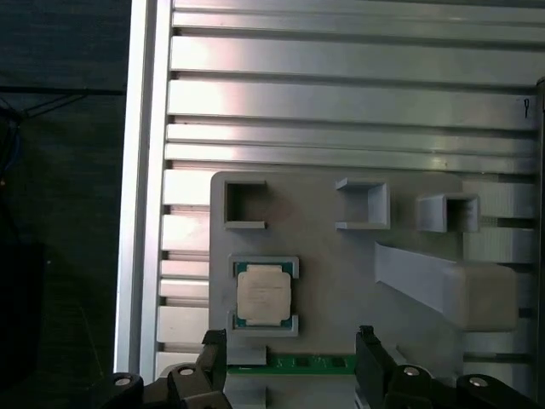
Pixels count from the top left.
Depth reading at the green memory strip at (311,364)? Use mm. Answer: 271
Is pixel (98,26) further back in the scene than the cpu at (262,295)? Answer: yes
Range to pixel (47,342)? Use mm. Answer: 1131
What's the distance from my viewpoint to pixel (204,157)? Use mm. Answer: 299
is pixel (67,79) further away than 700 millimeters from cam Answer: yes
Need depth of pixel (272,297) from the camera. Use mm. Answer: 272
